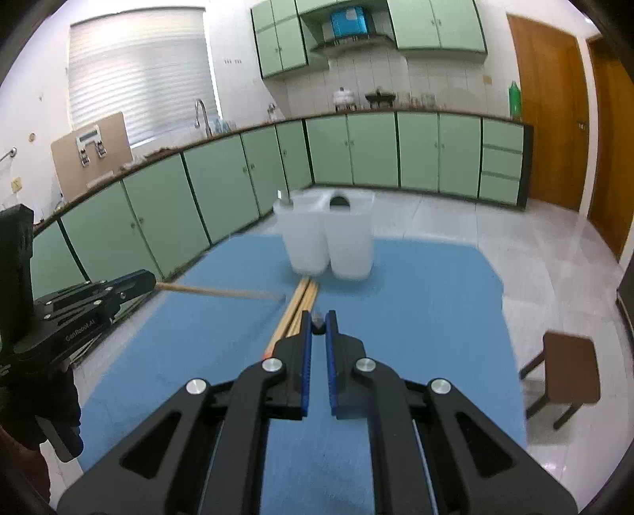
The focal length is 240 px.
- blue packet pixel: not in frame
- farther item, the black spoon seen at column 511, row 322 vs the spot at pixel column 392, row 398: not in the image
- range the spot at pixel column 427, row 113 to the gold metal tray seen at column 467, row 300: not in the image
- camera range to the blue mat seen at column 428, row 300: 0.32 m
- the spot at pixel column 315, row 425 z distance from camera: 0.20 m
